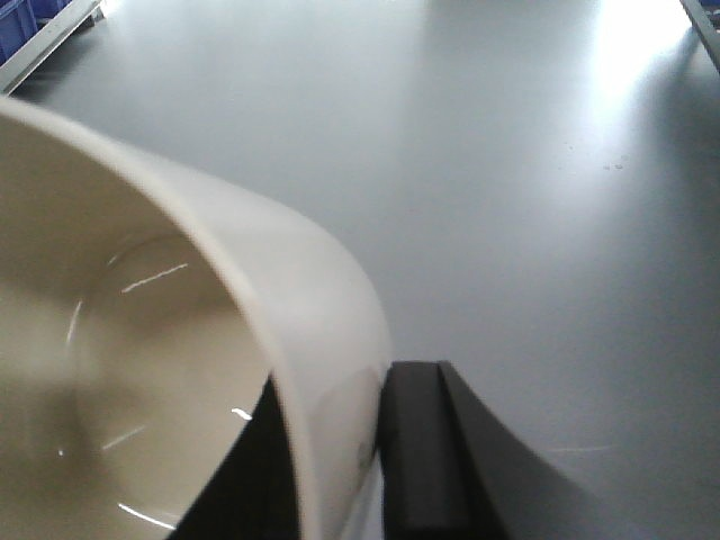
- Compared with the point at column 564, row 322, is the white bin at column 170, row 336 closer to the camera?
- Yep
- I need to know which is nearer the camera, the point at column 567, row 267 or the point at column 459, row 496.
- The point at column 459, row 496
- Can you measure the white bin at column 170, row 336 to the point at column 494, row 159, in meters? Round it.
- 1.7 m
